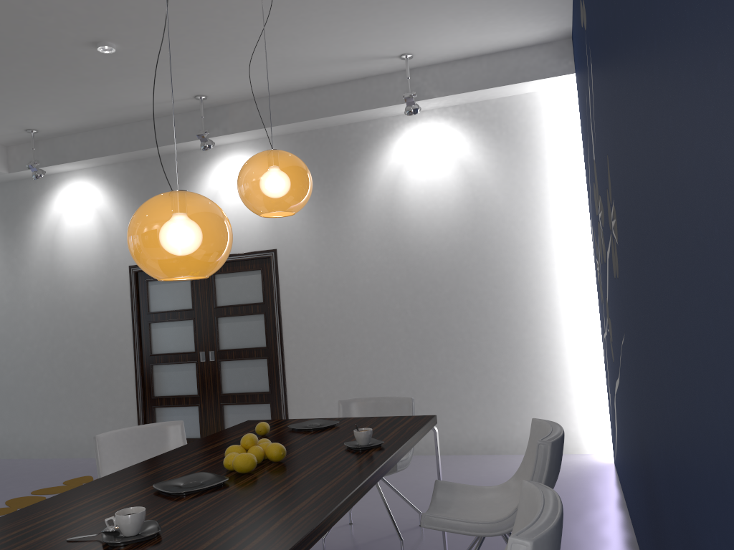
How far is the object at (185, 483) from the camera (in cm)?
229.5
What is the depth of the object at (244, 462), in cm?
243.0
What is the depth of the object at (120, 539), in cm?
178.7
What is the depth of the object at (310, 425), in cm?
332.6
